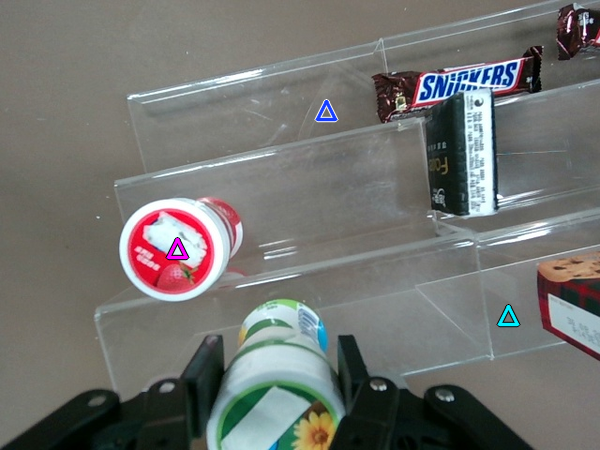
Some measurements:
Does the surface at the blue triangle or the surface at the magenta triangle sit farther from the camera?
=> In this photo, of the surface at the blue triangle and the surface at the magenta triangle, the more distant one is the surface at the blue triangle.
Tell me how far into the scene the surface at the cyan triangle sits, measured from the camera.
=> Looking through the camera, the surface at the cyan triangle is about 22.1 cm away.
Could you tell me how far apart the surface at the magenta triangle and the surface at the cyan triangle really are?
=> Between the surface at the magenta triangle and the surface at the cyan triangle, the distance is 19.9 cm.
